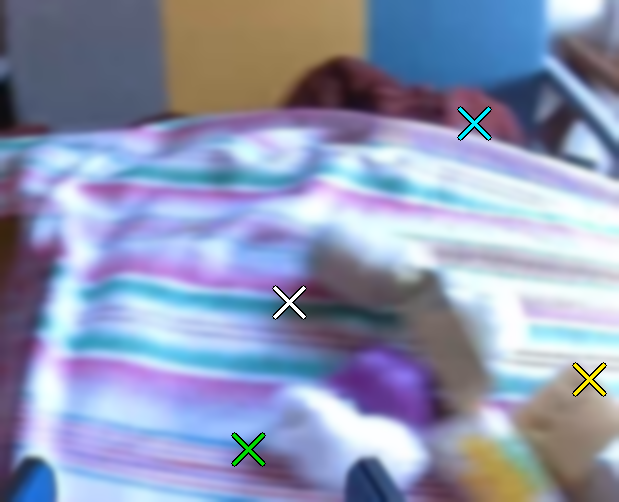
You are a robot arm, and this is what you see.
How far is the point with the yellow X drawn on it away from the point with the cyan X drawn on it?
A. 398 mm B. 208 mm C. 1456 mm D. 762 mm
A
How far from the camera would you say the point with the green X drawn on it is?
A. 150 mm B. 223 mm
B
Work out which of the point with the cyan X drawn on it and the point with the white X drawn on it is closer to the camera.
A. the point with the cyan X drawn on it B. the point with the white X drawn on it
B
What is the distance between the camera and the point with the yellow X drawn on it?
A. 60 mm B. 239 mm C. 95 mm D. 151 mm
B
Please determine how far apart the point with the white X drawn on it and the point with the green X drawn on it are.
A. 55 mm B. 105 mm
B
